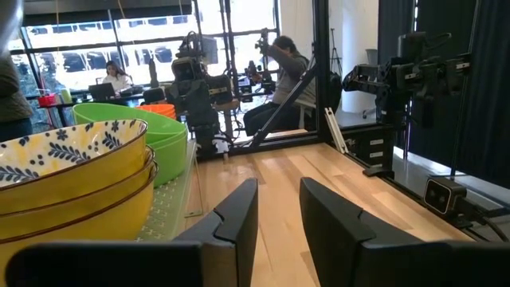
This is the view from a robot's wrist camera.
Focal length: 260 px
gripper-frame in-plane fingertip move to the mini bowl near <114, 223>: 91 millimetres left, then 35 millimetres down
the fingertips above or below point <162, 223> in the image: above
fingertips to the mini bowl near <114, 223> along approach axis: 24 millimetres
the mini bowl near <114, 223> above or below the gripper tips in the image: below
